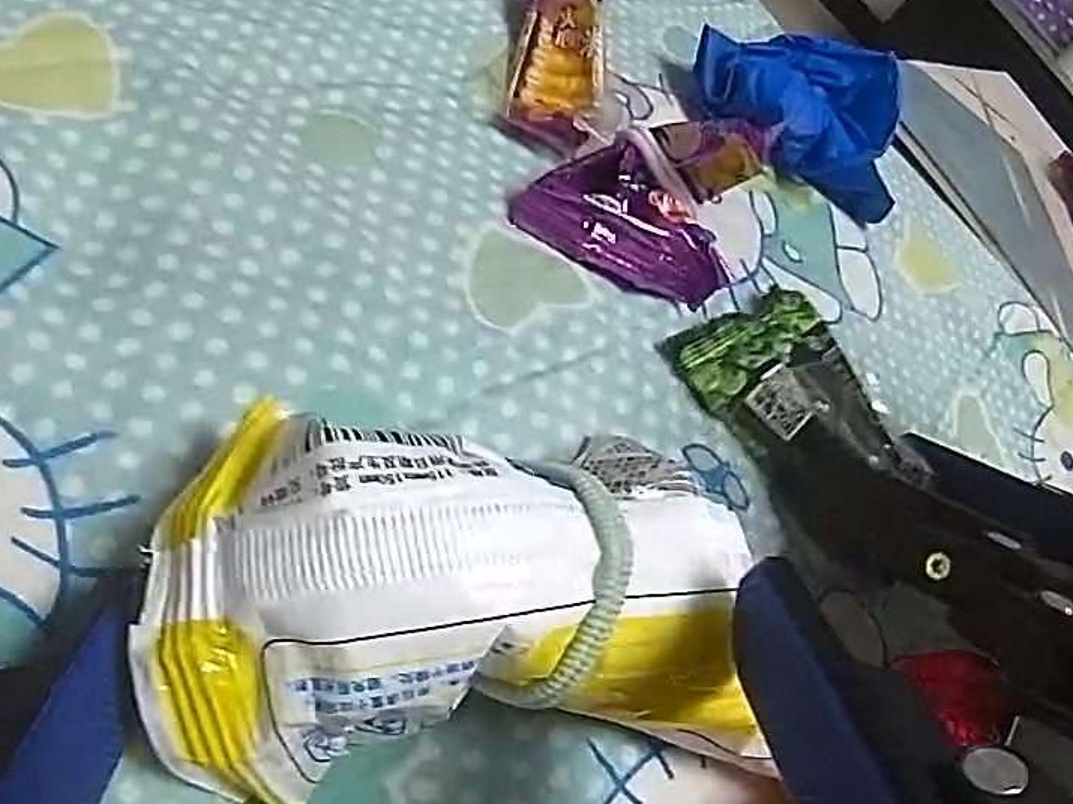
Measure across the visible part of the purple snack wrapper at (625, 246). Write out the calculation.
Real size ≈ 4.0 cm
Opposite edges: (558, 165), (669, 299)
Size in pixels = √((669 - 558)² + (299 - 165)²) = 174 px
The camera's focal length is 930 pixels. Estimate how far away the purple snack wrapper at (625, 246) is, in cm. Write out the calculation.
Depth = focal length · real size / size in pixels = 930 · 4.0 / 174 = 21.4 cm
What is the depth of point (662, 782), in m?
0.133
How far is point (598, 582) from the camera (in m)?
0.106
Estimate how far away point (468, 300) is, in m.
0.181
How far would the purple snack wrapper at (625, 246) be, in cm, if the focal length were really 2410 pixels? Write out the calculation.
Depth = focal length · real size / size in pixels = 2410 · 4.0 / 174 = 55.4 cm
